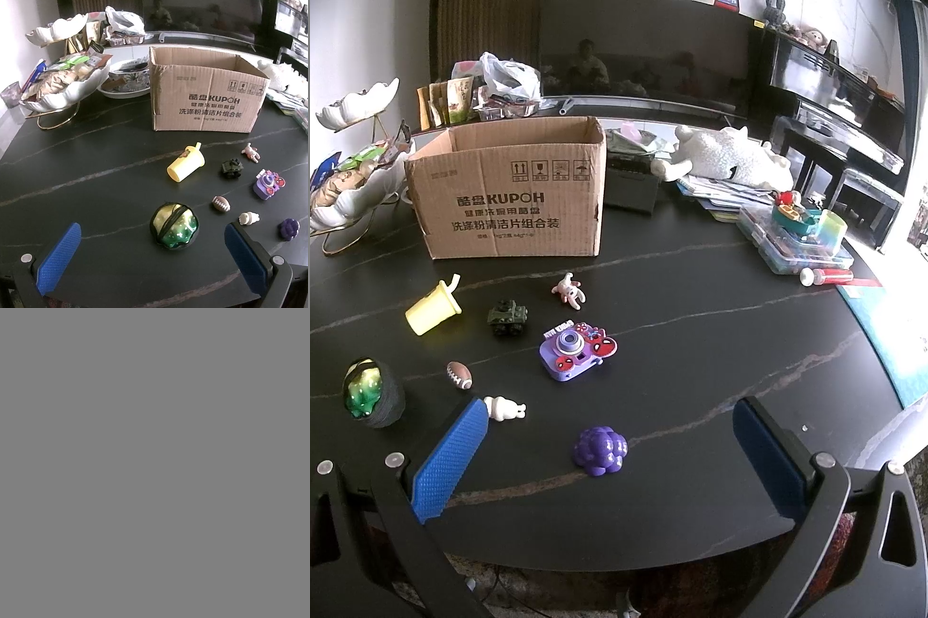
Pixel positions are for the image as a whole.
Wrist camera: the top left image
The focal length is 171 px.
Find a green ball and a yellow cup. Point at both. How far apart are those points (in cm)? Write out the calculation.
Green ball: pixel (173, 226), depth ≈ 18.6 cm
Yellow cup: pixel (185, 166), depth ≈ 26.8 cm
Difference across the image ≈ 7.6 cm
Depth difference = 26.8 - 18.6 = 8.2 cm
Total distance = √(difference across the image² + depth difference²) = √(7.6² + 8.2²) = 11.2 cm
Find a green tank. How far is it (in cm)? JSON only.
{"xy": [231, 169], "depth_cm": 27.3}
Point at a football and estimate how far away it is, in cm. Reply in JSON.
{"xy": [220, 203], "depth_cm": 24.0}
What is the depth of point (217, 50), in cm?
107.5
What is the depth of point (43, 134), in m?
0.39
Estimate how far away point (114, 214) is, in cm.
25.6
